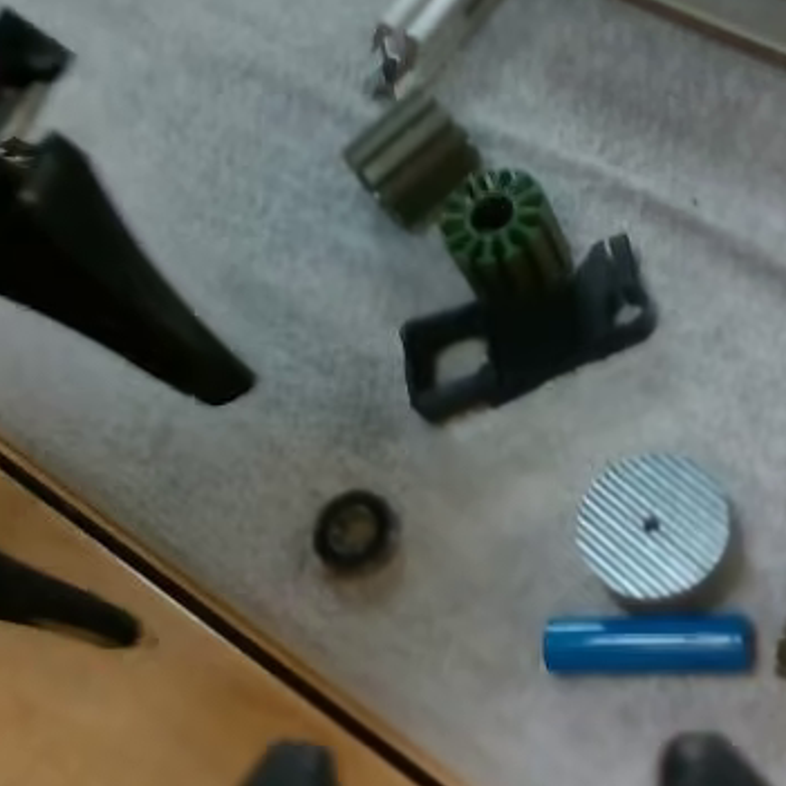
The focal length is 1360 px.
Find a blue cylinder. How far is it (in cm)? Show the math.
Location: (715, 641)
Opposite edges: (543, 643), (753, 643)
Size in the image = 753 - 543 = 210 px
Physical size ≈ 6.5 cm
Depth = focal length · physical size / size in the image = 1360 · 6.5 / 210 = 42.1 cm
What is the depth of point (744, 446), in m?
0.458
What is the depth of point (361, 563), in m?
0.481
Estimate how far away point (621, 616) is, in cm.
43.7
